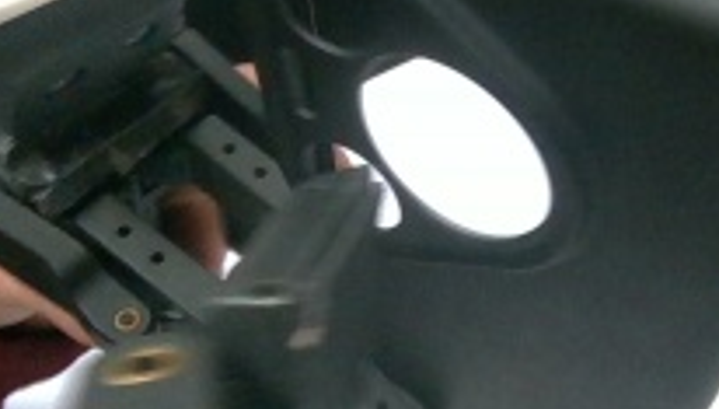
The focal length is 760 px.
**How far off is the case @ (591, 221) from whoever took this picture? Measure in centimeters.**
9.1 centimeters

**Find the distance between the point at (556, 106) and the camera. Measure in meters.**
0.085 meters

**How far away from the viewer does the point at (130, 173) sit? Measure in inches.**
8.0 inches

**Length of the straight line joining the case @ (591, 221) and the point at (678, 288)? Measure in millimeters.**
14 millimeters

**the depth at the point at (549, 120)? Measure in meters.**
0.086 meters

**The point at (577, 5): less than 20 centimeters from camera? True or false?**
true

